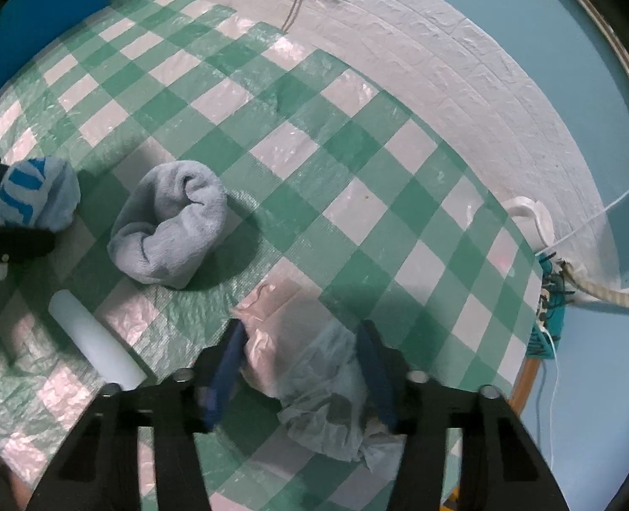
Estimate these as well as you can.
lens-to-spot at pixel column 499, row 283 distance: 17.4 cm
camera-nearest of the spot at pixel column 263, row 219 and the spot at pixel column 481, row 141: the spot at pixel column 263, row 219
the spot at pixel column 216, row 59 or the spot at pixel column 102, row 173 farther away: the spot at pixel column 216, row 59
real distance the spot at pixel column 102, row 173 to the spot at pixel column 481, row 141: 79.1 cm
